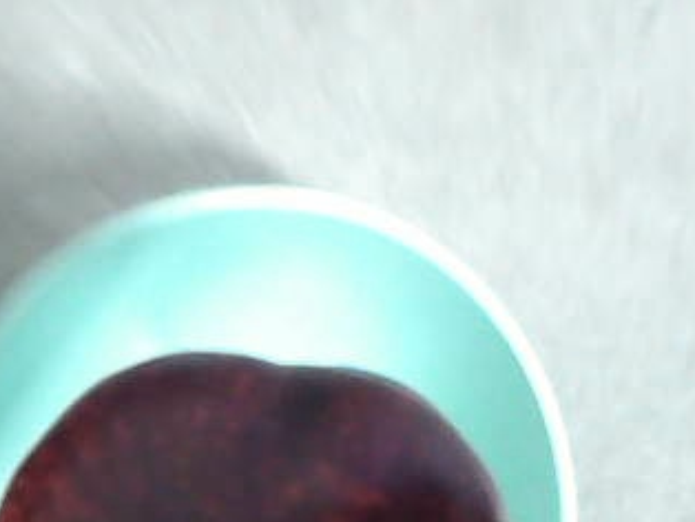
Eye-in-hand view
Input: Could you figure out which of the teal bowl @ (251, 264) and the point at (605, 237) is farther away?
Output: point at (605, 237)
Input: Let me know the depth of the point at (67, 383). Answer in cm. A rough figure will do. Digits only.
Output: 21
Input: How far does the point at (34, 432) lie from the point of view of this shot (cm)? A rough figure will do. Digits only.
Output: 20
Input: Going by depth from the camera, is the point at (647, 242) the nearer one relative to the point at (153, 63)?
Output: no
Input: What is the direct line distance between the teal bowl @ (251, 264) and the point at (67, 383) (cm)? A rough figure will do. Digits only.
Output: 5
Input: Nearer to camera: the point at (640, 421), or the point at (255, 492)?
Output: point at (255, 492)
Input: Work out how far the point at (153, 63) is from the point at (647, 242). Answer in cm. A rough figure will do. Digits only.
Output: 14
